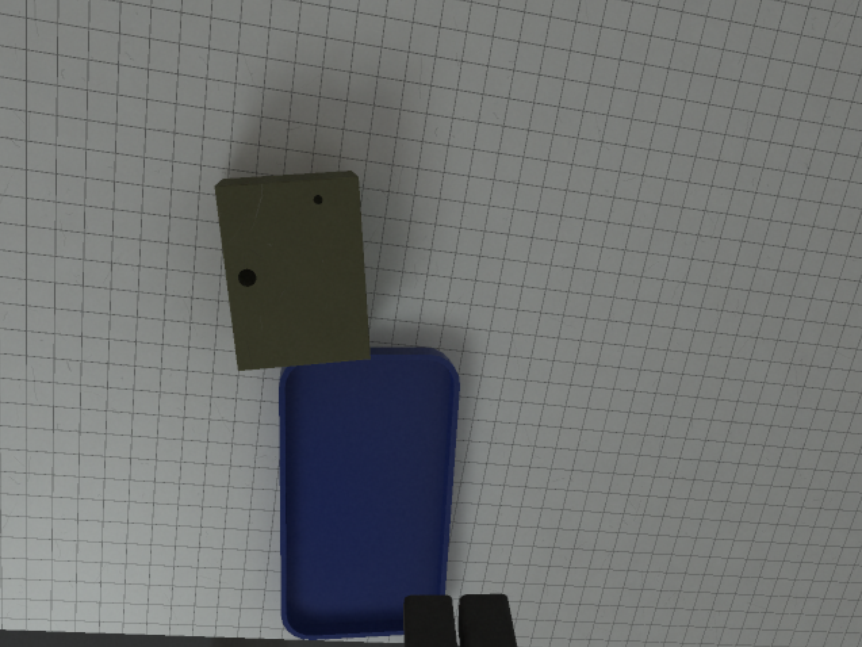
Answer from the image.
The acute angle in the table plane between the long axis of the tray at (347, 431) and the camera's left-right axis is 87 deg.
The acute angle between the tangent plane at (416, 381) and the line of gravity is 90 deg.
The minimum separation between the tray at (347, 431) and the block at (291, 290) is 5mm.
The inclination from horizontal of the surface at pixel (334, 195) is 0 deg.
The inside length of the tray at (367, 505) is 186mm.
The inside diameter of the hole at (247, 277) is 9mm.
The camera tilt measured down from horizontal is 71 deg.
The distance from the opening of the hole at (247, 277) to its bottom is 13mm.
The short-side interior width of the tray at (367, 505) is 98mm.
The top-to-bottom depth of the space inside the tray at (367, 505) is 11mm.
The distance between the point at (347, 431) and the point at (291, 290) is 109mm.
